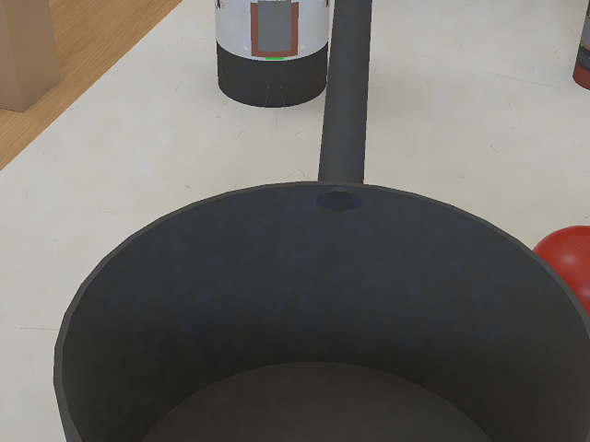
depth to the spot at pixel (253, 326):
46 cm
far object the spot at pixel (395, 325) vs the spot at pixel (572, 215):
the spot at pixel (572, 215)
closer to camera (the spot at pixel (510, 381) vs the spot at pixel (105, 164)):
the spot at pixel (510, 381)
